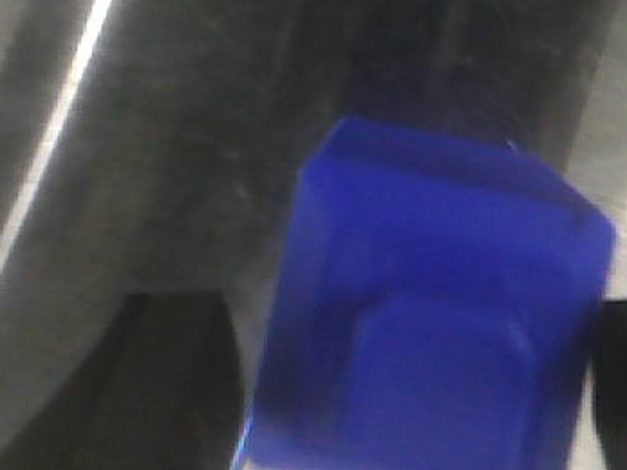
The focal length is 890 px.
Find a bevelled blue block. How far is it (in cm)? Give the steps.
Position in the image: (447, 264)
Opposite edges: (278, 287), (588, 352)
Span in the image = sqrt((588 - 278)**2 + (352 - 287)**2) = 317 px
True span ~ 4.1 cm
Depth = focal length * true span / span in the image = 890 * 4.1 / 317 = 11.5 cm
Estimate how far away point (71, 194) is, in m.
0.19
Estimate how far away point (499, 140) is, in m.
0.20
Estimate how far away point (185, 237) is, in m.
0.20
